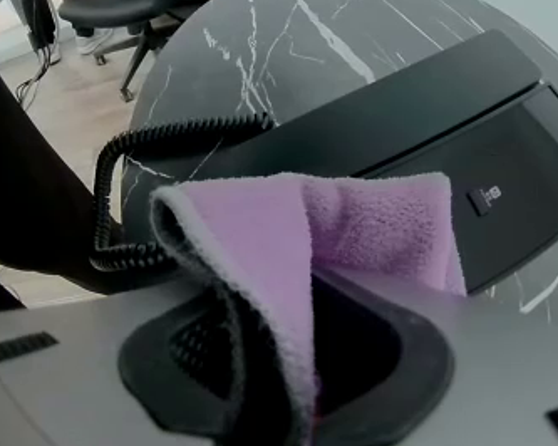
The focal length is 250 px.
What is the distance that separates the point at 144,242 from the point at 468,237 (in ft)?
0.577

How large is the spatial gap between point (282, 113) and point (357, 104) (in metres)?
0.080

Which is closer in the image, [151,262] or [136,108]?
[151,262]

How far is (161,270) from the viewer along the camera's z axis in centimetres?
15.2

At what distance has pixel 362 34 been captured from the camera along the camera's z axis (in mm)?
231

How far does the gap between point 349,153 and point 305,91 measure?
10.9cm

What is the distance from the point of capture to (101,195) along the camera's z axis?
188mm

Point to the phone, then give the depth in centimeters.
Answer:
[459,133], 10.5 centimeters

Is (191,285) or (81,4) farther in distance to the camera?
(81,4)

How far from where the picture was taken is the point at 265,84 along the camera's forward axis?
0.196m

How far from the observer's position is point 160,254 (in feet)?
0.463

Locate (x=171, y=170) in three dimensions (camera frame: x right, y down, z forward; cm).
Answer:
(-7.5, -3.4, 16.8)

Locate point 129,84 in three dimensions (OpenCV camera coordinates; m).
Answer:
(-0.742, -0.620, 1.001)

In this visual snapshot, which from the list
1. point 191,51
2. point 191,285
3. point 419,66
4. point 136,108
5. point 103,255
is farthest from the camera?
point 191,51

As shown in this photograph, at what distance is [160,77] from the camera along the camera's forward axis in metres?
0.191

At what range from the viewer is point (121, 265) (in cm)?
14.8

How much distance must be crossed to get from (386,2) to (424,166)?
1.128 ft

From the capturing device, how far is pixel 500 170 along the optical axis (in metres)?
0.098
